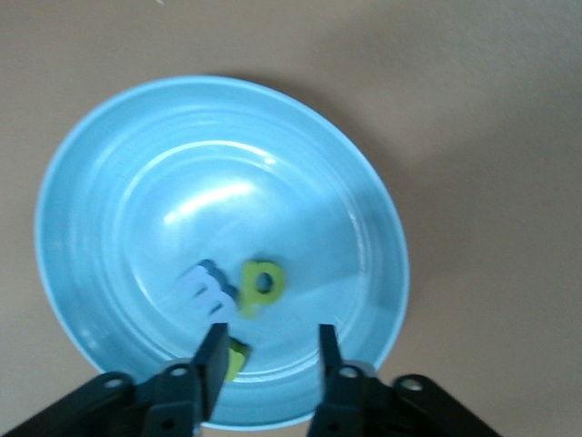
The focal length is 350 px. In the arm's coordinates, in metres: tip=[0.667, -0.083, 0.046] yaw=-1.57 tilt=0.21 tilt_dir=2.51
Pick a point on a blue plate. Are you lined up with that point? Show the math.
Blue plate: pixel (186, 172)
Going straight down, the gripper lands at: (285, 308)
Gap right in the picture ≈ -0.052 m
Gap up in the picture ≈ 0.081 m
Picture right, in the arm's axes = (cos(yaw), sin(yaw)) = (cos(-1.57), sin(-1.57)) = (0.001, -1.000)
Picture up, in the arm's axes = (-sin(yaw), cos(yaw)) = (1.000, 0.001)
Move = gap right * picture right + gap up * picture up = -0.052 * (0.001, -1.000) + 0.081 * (1.000, 0.001) = (0.081, 0.052) m
Goal = tip + move = (0.667, -0.083) + (0.081, 0.052) = (0.748, -0.031) m
Distance to move = sqrt(0.081^2 + 0.052^2) = 0.096 m
Lined up (within 0.02 m)? 0.096 >= 0.02, so no
